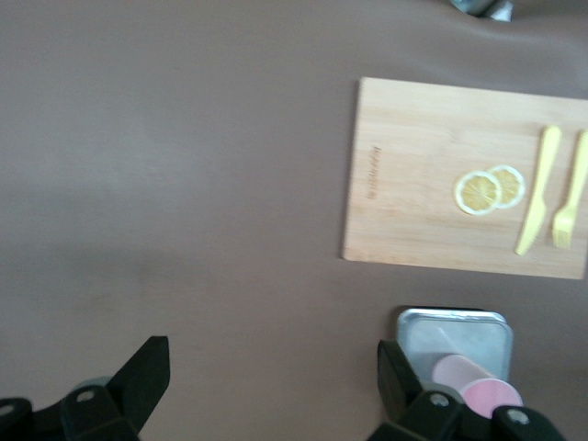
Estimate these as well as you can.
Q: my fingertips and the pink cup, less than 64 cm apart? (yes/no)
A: yes
